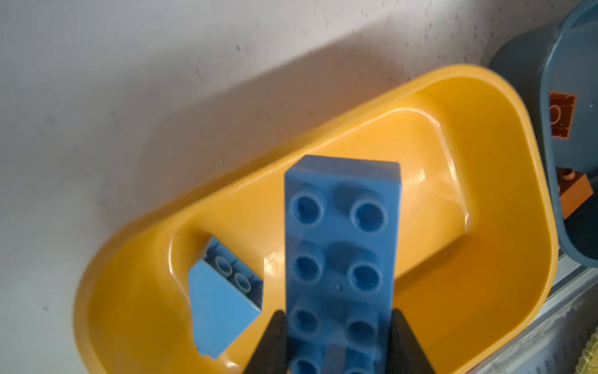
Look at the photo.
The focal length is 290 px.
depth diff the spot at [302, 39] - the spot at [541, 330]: -7.4 centimetres
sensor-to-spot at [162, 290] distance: 19.6 centimetres
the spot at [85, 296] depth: 13.8 centimetres
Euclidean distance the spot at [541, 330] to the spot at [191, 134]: 34.3 centimetres
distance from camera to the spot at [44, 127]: 18.2 centimetres
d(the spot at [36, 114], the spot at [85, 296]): 10.8 centimetres
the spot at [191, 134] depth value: 19.0 centimetres
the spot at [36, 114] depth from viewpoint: 18.0 centimetres
